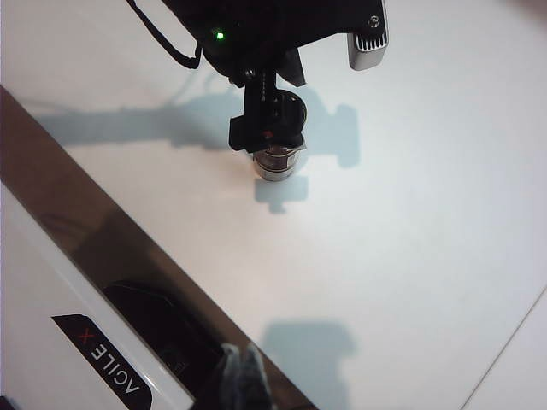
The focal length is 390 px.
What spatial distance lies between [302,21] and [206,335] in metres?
0.966

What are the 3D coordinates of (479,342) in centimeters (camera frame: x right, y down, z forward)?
(21.8, 15.0, 42.3)

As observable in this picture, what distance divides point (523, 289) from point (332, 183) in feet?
0.811

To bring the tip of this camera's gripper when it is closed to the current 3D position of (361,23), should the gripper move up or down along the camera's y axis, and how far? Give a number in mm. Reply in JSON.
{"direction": "up", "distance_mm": 152}

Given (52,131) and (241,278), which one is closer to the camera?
(241,278)

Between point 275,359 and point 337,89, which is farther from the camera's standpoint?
point 337,89

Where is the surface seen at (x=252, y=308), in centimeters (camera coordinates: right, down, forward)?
(-2.8, 11.4, 42.0)

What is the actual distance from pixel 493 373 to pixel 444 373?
53 mm

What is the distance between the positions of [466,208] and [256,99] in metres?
0.307

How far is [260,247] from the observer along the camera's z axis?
0.441m

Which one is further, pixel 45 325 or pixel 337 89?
pixel 337 89

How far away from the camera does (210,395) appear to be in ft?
0.267

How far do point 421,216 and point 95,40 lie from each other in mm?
470

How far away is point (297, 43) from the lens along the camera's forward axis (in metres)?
0.262

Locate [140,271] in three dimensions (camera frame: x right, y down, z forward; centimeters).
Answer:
(-40.0, 19.6, 113.1)

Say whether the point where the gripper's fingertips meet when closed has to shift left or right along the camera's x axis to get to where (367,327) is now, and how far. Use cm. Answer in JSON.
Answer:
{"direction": "right", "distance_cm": 10.6}

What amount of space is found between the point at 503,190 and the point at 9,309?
57.6 cm

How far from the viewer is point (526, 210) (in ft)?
1.546

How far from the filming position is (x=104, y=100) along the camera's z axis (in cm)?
48.4

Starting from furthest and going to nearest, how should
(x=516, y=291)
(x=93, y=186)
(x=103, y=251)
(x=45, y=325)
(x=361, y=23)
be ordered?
(x=103, y=251), (x=93, y=186), (x=516, y=291), (x=45, y=325), (x=361, y=23)

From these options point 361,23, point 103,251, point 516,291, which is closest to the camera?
point 361,23

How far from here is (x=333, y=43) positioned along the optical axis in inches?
20.77

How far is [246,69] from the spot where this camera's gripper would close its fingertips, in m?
0.223

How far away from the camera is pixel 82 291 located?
420 millimetres

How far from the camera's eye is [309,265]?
0.438m

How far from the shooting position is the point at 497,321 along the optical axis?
0.431m

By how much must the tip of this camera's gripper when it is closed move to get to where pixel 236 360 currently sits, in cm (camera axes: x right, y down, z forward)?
(-0.1, -0.2, -0.7)
